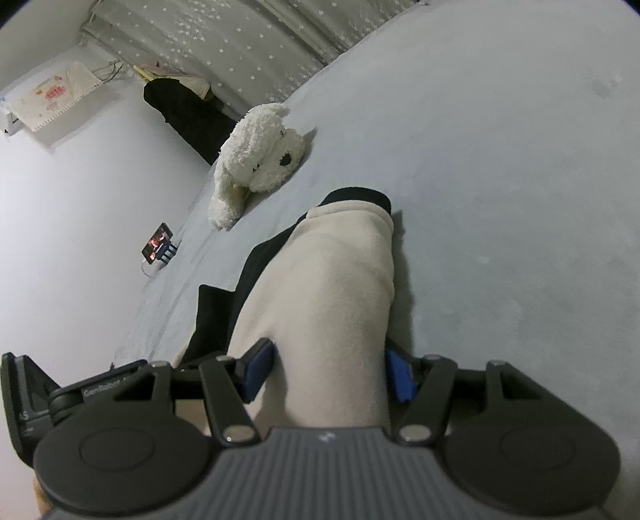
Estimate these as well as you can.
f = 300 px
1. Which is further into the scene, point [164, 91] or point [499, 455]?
Point [164, 91] is farther.
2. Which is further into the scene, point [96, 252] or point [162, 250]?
Point [96, 252] is farther.
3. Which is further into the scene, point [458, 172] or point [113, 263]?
Point [113, 263] is farther.
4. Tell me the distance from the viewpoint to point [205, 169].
218cm or so.
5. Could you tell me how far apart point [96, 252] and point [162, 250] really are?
I get 83cm.
